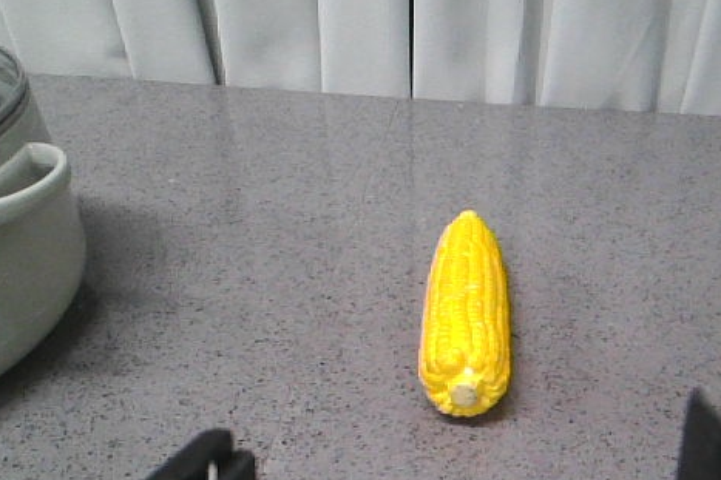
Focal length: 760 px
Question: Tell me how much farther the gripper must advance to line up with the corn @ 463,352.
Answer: 25 cm

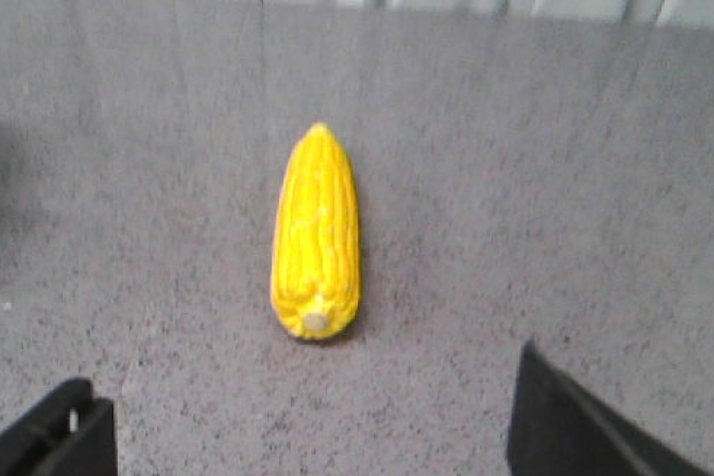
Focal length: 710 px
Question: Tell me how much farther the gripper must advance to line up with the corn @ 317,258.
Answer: 25 cm

